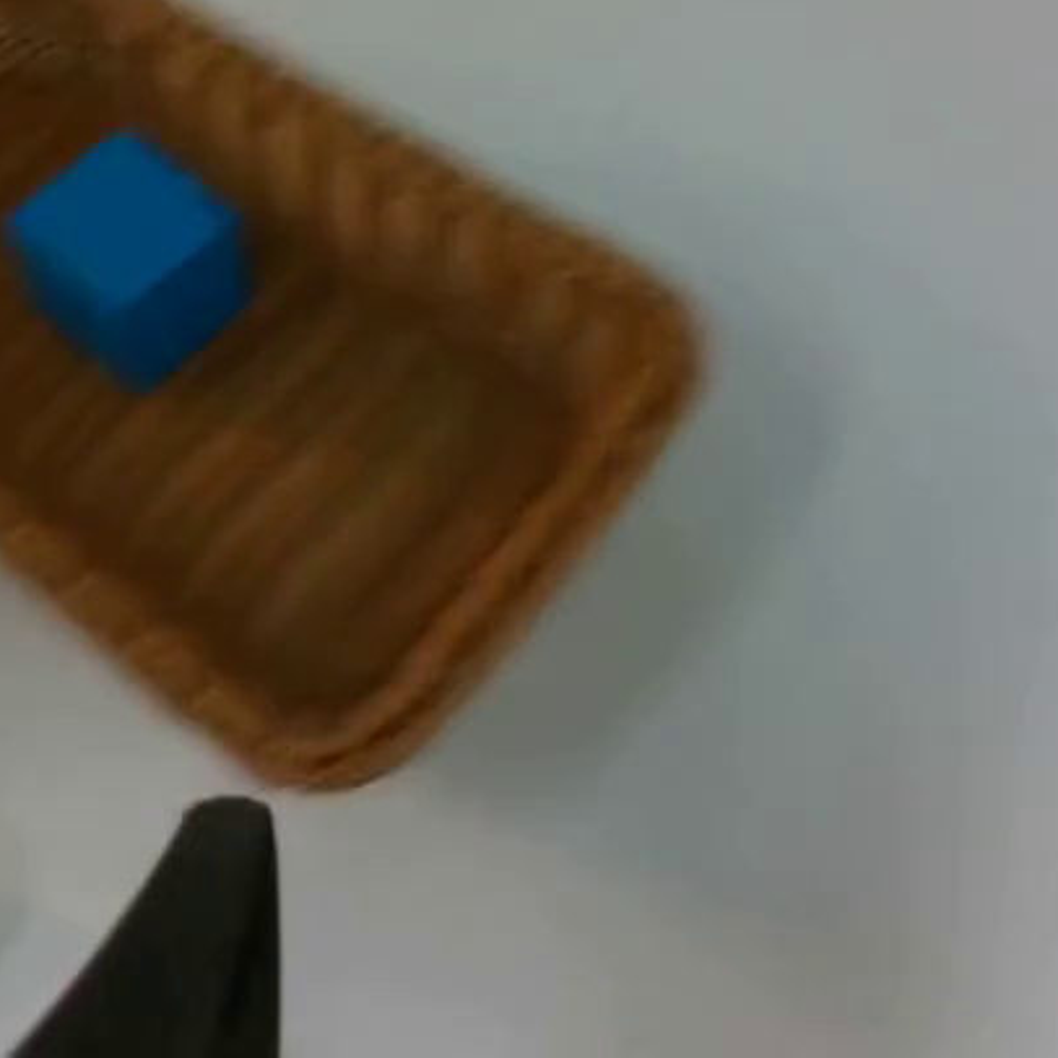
If the camera can't move and both are equally far away, which of the basket weave or the blue cube at (131, 253) would need a more wide-angle setting to fill the picture?
[A] the blue cube
[B] the basket weave
[B] the basket weave

Swiping on a touchscreen showing this image from the basket weave straight over to the blue cube at (131, 253), would the swipe go left or right?
[A] right
[B] left
[B] left

At the same range, which of the basket weave or the blue cube at (131, 253) would return more points to a depth camera?
[A] the blue cube
[B] the basket weave
[B] the basket weave

Someone named the side of the blue cube at (131, 253) that the basket weave is on and got it wrong. Which side did they name, right or left?
[A] left
[B] right
[A] left

